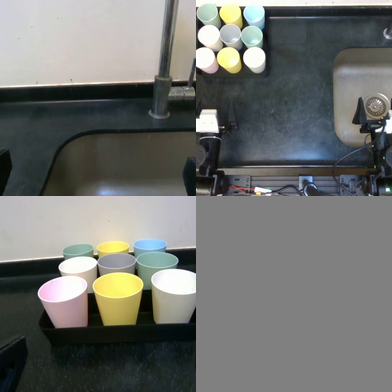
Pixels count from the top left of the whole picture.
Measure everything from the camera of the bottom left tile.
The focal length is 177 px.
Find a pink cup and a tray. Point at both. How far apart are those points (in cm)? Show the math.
Pink cup: at (64, 302), depth ≈ 24.3 cm
Tray: at (121, 333), depth ≈ 27.3 cm
Difference in the image plane ≈ 9.5 cm
Depth difference = 27.3 - 24.3 = 3.0 cm
Straight-line distance = √(difference in the image plane² + depth difference²) = √(9.5² + 3.0²) = 10.0 cm
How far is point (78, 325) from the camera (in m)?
0.282
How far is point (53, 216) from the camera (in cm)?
43.4
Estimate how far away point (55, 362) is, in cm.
26.7
